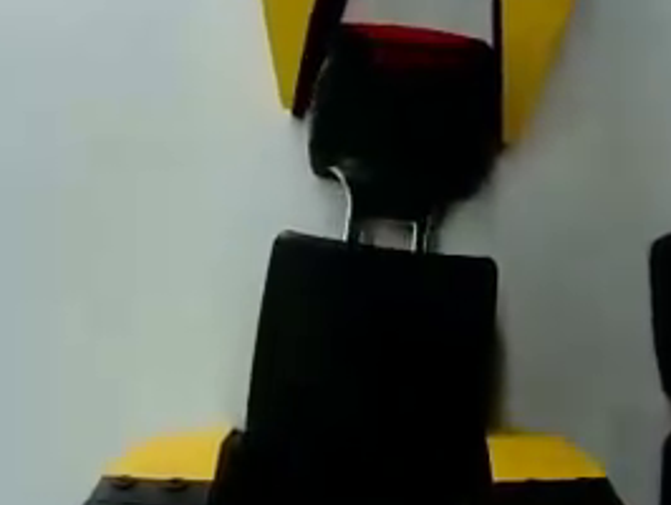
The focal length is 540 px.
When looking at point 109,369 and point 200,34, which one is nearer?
point 109,369

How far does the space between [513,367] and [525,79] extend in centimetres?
7.7

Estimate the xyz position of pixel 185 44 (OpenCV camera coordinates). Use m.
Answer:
(-0.054, -0.072, 0.173)

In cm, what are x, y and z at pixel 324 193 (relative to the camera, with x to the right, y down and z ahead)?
(-0.3, -1.7, 15.2)

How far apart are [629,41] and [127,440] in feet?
0.695

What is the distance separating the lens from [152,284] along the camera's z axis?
0.146m

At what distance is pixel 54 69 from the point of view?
174 millimetres

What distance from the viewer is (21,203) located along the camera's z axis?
15.7 cm

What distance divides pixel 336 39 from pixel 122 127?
0.077 meters

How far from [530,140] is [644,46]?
0.069 m

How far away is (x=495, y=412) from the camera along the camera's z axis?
5.15 inches

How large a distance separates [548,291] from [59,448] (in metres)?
0.145

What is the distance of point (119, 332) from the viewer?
0.142m

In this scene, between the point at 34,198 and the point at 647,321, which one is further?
the point at 34,198

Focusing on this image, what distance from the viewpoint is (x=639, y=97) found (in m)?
0.157

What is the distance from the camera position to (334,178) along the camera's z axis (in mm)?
145

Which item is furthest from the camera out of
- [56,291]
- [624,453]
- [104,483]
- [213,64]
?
[213,64]

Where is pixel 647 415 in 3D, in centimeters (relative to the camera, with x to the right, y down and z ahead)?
(8.5, 4.8, 12.7)

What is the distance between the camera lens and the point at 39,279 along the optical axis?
148 mm

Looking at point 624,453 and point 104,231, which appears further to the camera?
point 104,231

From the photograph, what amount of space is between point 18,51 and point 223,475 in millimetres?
184

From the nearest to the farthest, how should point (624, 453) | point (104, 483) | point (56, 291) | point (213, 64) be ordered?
1. point (104, 483)
2. point (624, 453)
3. point (56, 291)
4. point (213, 64)

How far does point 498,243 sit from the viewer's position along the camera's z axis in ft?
0.476
